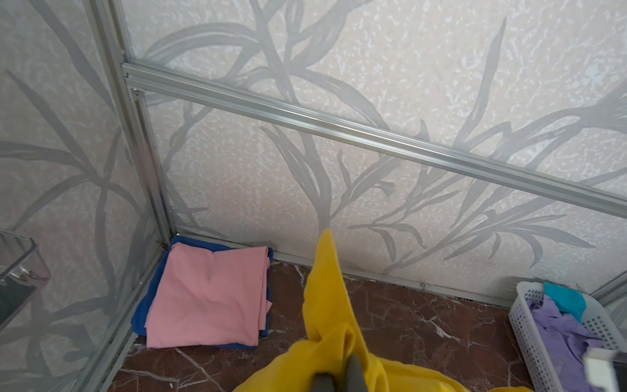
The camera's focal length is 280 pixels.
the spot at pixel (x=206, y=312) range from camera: 580 millimeters
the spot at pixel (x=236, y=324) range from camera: 578 millimeters
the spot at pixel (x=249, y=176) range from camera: 633 millimeters
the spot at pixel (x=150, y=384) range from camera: 520 millimeters
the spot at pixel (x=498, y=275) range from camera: 734 millimeters
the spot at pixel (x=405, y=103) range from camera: 486 millimeters
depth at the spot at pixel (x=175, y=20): 463 millimeters
